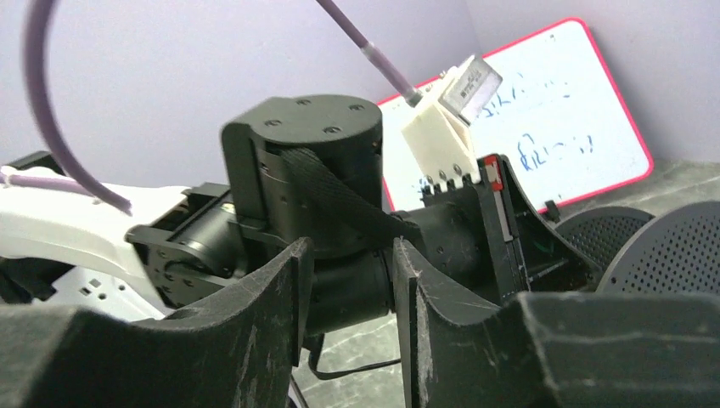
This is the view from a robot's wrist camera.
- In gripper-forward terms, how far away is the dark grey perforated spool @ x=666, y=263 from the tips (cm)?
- About 2 cm, forward only.
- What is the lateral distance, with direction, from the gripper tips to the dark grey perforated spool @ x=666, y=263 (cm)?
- 16 cm right, approximately.
